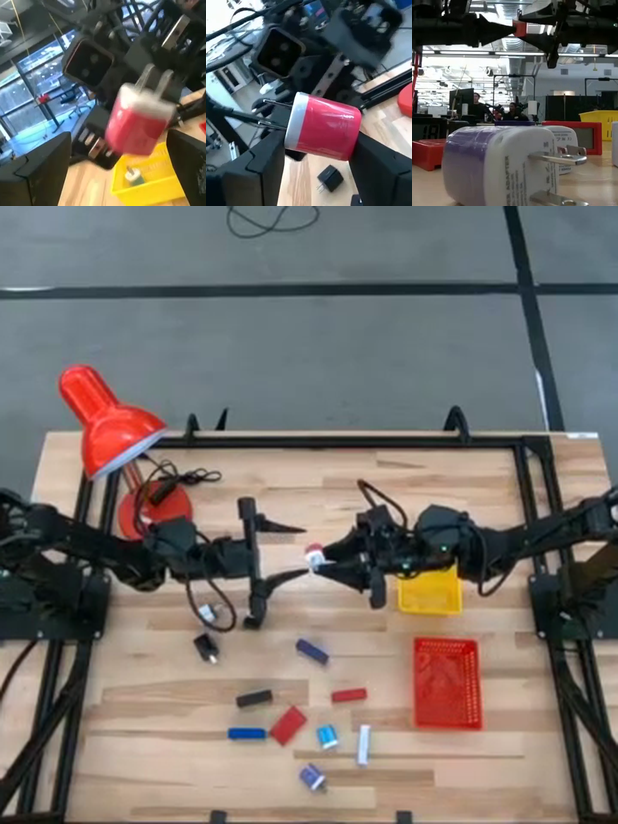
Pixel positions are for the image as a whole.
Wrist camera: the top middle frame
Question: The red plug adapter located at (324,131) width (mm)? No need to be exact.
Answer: 34 mm

